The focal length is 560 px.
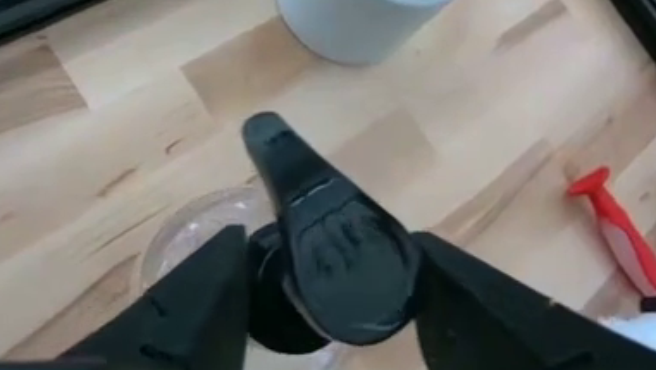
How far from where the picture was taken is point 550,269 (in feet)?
1.219

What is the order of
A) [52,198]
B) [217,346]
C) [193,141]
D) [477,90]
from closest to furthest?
[217,346] → [52,198] → [193,141] → [477,90]

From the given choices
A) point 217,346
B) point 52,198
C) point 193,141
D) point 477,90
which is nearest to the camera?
point 217,346

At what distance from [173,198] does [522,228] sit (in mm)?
223

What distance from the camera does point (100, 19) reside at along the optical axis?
0.955ft

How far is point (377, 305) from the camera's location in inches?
3.45

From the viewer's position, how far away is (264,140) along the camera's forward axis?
0.118 metres

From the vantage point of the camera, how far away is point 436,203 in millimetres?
349

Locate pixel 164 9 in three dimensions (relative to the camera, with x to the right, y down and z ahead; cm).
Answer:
(-9.3, -10.0, 30.7)

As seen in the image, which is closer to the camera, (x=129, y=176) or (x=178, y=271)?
(x=178, y=271)

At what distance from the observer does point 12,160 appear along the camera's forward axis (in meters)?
0.260

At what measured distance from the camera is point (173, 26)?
0.307m

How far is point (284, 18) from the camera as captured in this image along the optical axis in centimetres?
33.4

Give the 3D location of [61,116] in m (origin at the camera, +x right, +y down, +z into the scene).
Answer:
(-0.136, -0.035, 0.273)

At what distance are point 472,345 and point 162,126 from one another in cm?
24.4

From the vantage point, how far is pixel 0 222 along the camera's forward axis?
252 millimetres

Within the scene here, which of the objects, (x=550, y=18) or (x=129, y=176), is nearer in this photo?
(x=129, y=176)

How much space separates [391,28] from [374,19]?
0.54 inches

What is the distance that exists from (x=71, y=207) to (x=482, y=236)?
0.790ft

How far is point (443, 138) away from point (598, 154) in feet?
0.423

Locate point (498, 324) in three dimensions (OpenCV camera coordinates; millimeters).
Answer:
(21, 18, 73)

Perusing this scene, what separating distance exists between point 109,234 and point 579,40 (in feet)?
1.197
